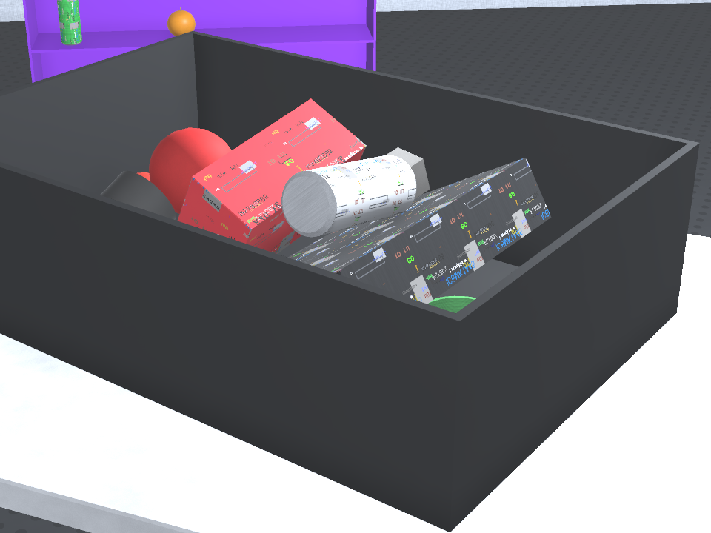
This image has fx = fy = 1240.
Question: Work out how far the can near 347,195 is from the box near 262,175. In millimeters, please. A rough figure will do. Format: JSON
Answer: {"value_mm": 97}

Question: i need the depth for the can near 347,195
In millimeters, please. A rough figure will do. Format: JSON
Answer: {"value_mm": 983}

Question: How far off is the box near 262,175 from whoever took this picture? In millimeters, please. A rough figure will do. Format: JSON
Answer: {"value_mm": 1045}

Question: Report the point-to-point distance between pixel 398,195 and pixel 172,118. In millimeters, please. A rough figure will do. Format: JSON
Answer: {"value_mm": 443}

Question: From this vantage point, how far off is pixel 535,494? In millimeters, please. A rough figure will do. Format: JSON
Answer: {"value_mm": 916}

Question: depth check: pixel 595,181 vs pixel 161,101, which is farther
Format: JSON
Answer: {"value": "pixel 161,101"}

Question: Not the pixel distance, the real one: how far is pixel 535,494 from pixel 161,101? In millimeters, please. A rough figure will do. Format: JSON
Answer: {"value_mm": 679}

Question: Depth reading at pixel 685,326? In millimeters, please. A rough figure will do. Format: JSON
Answer: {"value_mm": 1144}

